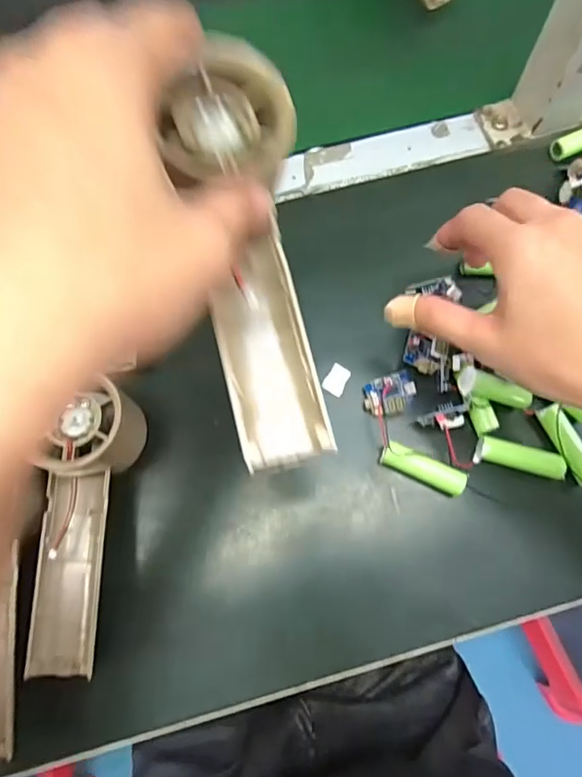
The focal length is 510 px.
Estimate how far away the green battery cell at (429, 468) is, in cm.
30.7
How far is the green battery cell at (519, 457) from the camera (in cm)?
30.8
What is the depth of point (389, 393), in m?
0.314
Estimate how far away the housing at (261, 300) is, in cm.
19.7
